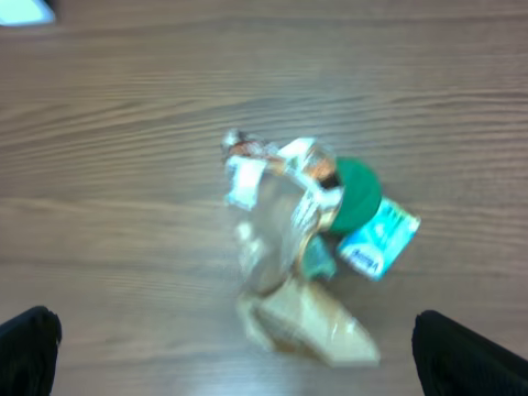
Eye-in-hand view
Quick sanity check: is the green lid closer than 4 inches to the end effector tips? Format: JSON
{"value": false}
